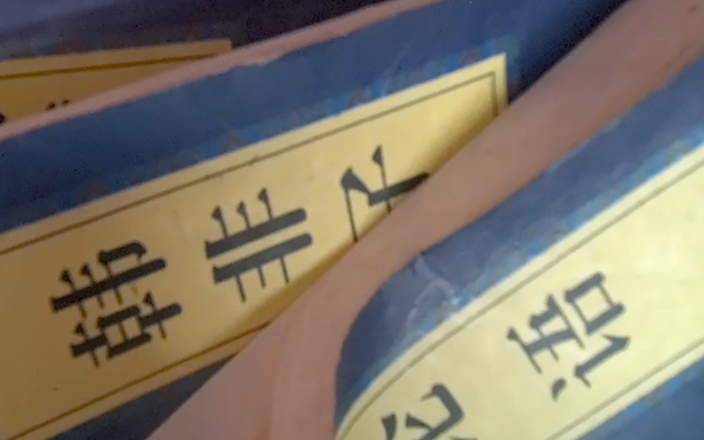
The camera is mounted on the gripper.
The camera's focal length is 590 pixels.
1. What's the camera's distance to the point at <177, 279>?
7.8 cm
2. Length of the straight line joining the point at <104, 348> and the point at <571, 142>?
6.9 cm
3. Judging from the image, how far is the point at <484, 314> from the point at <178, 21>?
6.3 cm
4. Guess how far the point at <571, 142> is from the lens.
8.7 cm
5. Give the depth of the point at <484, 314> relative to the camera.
9.3 cm
